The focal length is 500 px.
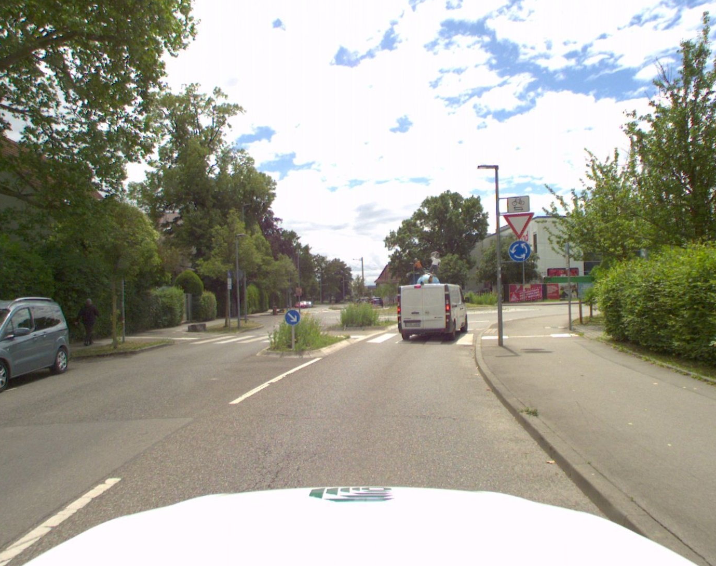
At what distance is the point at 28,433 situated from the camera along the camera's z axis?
5.80 m

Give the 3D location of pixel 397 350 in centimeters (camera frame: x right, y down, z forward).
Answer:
(108, 189, 1417)

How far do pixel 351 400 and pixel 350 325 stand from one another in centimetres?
1648

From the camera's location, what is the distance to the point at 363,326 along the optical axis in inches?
937

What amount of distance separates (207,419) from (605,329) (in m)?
12.0

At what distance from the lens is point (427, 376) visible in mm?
9686

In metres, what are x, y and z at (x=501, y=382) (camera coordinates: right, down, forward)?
(2.35, 1.63, 8.38)

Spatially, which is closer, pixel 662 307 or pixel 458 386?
pixel 458 386

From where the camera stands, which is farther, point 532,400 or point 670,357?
point 670,357

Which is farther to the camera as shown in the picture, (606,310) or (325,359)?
(606,310)

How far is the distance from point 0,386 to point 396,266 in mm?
68881

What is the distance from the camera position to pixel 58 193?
20.4 m

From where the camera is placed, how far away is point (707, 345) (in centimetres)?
848

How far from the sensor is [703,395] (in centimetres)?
671

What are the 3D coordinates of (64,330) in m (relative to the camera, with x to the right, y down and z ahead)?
(-7.07, 1.13, 11.86)

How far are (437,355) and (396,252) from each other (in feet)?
216

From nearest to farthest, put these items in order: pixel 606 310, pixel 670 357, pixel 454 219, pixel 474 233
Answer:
pixel 670 357, pixel 606 310, pixel 454 219, pixel 474 233

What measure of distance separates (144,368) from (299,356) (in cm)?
370

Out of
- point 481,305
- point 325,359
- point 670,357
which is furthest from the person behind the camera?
point 481,305

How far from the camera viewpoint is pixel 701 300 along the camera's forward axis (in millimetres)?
8505

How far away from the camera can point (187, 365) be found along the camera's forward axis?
39.2ft

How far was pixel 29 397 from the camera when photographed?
27.6ft

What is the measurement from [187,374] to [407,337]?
9.19 m
